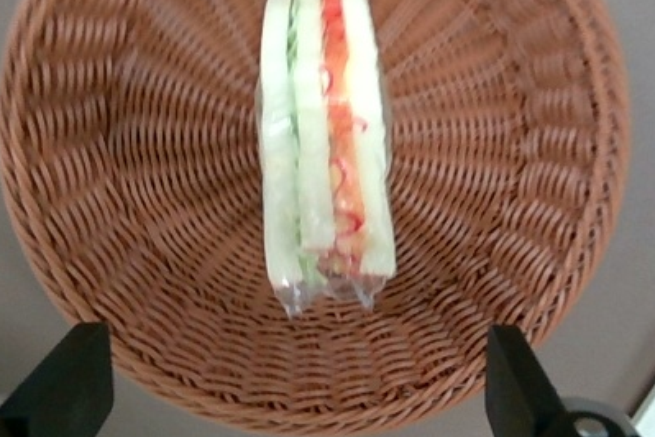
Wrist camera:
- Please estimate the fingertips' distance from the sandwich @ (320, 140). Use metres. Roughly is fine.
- I'd put it at 0.08m.
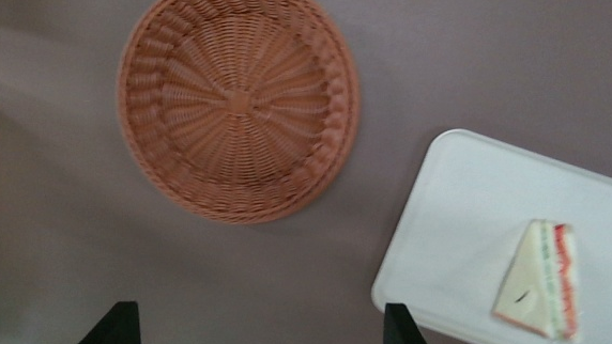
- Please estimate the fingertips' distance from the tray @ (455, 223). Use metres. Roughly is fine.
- I'd put it at 0.43m.
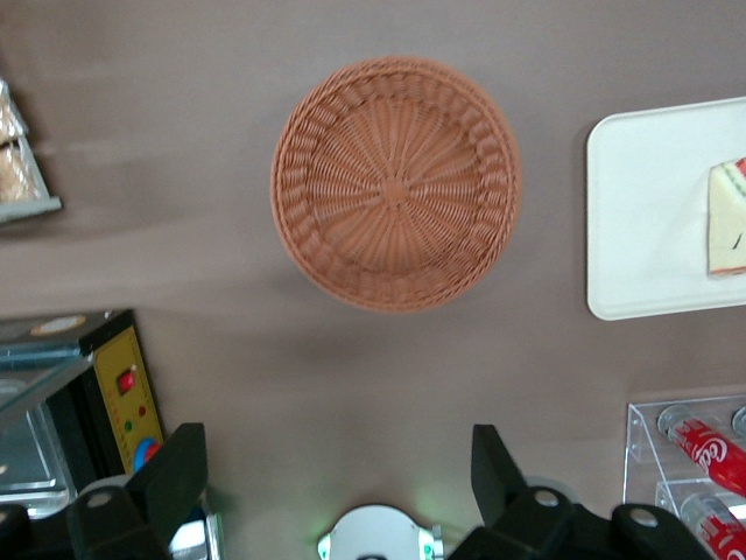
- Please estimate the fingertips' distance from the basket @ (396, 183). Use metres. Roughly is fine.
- I'd put it at 0.44m.
